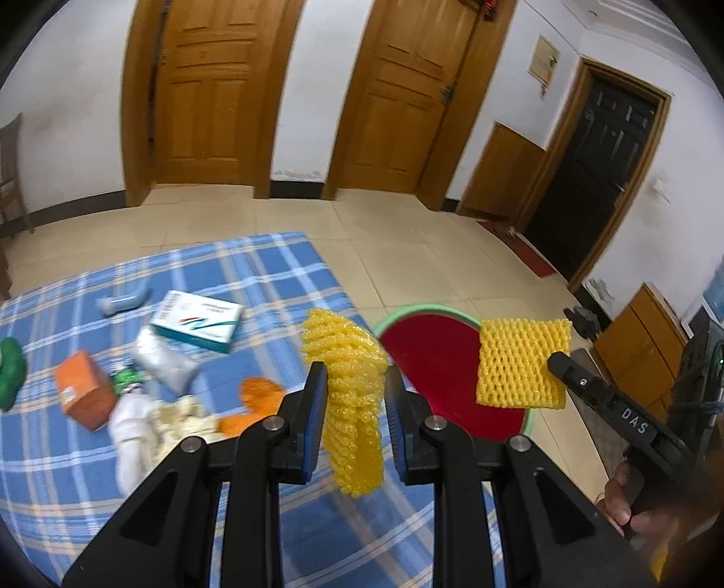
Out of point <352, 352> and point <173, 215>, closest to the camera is point <352, 352>.
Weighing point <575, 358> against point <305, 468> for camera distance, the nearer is point <305, 468>.
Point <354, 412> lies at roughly eleven centimetres from the camera.
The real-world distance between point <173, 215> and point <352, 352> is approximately one hundred sixty-five centimetres.
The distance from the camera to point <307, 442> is seven centimetres.
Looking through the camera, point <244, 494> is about five centimetres away.
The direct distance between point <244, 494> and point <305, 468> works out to two centimetres.
